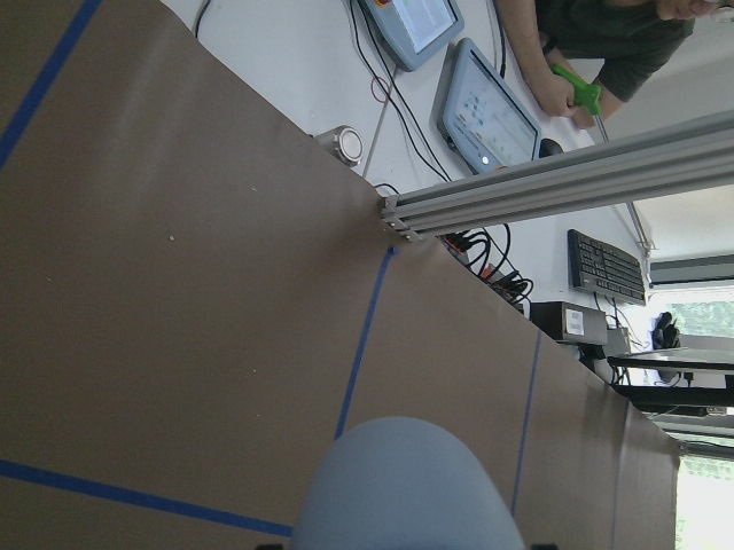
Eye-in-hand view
[request] Estimate the distance from the camera to the spot at pixel (353, 519). Tell me briefly.
[reply] Roughly 13.4cm from the viewpoint.
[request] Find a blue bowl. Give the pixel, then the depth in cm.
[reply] I don't see any blue bowl in this image.
[request] What depth would a depth sensor at the camera report for the aluminium post at (551, 189)? Tell me briefly.
[reply] Close to 53.1cm.
